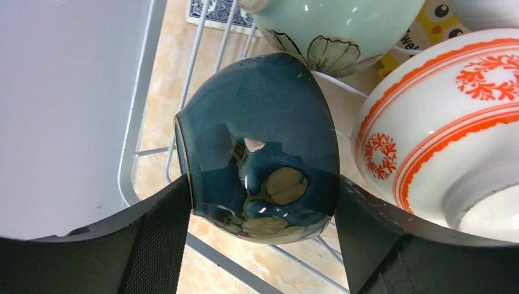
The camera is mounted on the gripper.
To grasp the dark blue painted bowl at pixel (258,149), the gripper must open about 0.079 meters.
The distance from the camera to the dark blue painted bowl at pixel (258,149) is 0.122 meters.
